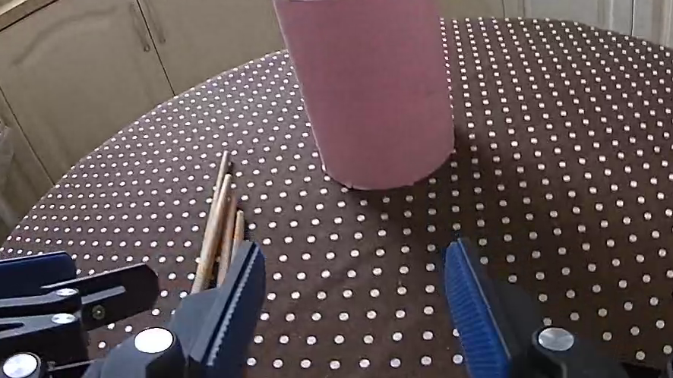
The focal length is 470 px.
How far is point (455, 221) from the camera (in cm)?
22.1
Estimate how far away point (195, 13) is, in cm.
116.9
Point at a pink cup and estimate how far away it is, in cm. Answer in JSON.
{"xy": [367, 53], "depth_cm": 20.7}
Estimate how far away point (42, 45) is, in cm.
95.4
